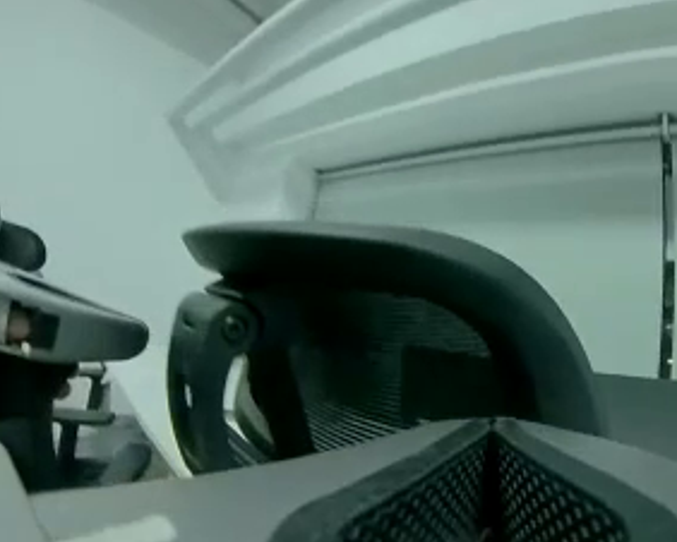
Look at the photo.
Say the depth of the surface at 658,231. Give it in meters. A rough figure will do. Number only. 0.7
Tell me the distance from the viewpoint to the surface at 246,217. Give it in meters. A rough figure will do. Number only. 2.2
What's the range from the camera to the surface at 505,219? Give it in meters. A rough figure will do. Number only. 1.1
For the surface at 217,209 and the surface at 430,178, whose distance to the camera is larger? surface at 217,209
